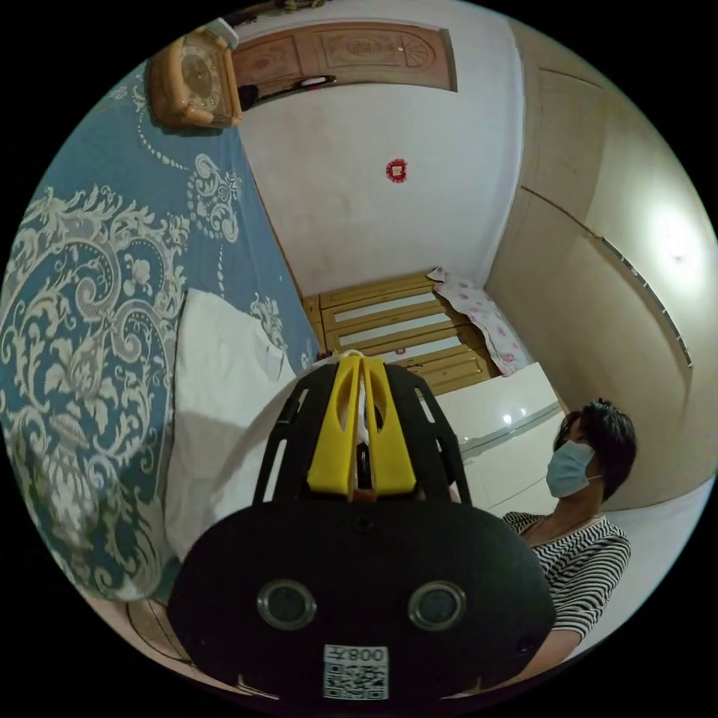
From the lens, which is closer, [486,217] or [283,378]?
[283,378]

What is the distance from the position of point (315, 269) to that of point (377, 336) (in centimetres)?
165.8

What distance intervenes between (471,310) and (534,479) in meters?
2.733

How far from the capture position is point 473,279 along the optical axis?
14.047 feet

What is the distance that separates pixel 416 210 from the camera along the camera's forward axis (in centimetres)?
278.4

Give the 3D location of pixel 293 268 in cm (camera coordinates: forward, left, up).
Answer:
(332.8, 121.5, 170.0)

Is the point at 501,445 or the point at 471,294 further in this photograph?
the point at 471,294

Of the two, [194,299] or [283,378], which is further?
[283,378]

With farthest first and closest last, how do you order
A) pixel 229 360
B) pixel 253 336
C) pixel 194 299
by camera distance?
pixel 253 336
pixel 229 360
pixel 194 299

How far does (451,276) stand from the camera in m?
3.797

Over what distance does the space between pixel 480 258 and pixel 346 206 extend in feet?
9.957

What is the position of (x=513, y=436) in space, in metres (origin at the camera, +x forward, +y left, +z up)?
(2.220, -1.954, -0.920)

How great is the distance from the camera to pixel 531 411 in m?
2.306

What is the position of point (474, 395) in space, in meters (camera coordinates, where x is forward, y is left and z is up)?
(2.586, -1.506, -0.401)

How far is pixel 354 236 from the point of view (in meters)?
3.072

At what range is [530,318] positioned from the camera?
10.585 feet

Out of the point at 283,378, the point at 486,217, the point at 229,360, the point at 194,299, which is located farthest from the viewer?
the point at 486,217

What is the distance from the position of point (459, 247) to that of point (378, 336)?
8.112 ft

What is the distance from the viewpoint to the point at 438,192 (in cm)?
251.5

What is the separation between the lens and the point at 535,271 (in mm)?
2808

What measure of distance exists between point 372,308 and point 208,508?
3.690m

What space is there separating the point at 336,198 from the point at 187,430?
10.894ft

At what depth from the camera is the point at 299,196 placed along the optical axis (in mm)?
2306
